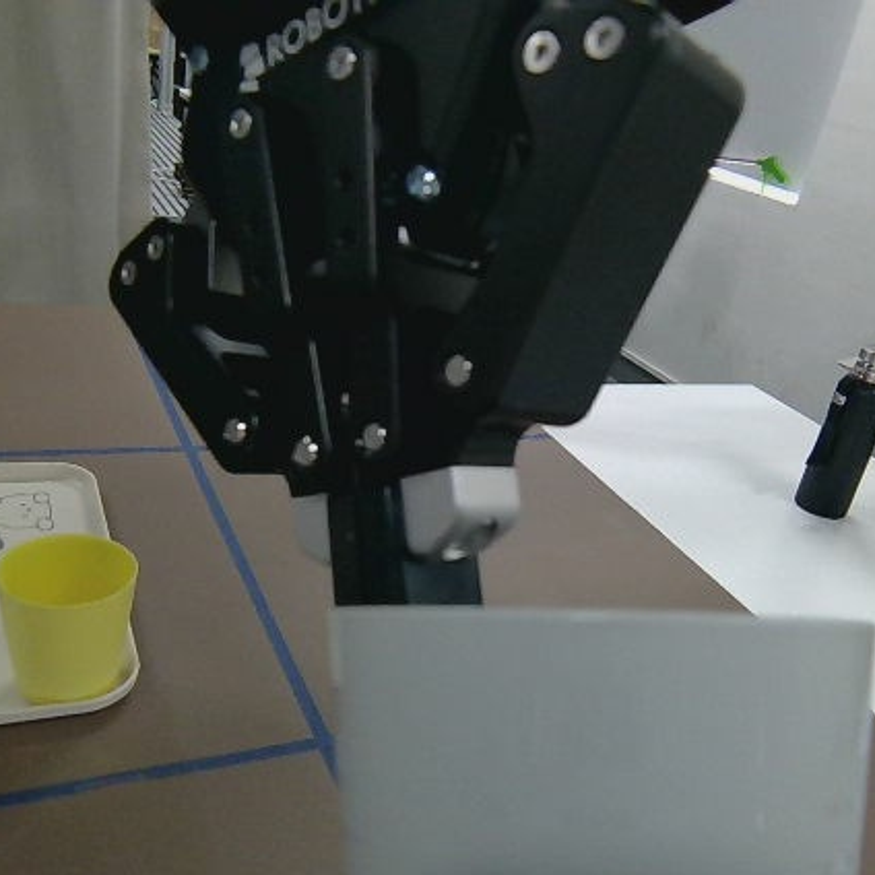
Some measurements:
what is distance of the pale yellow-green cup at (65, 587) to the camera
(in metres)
0.581

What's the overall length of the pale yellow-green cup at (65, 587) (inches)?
3.8

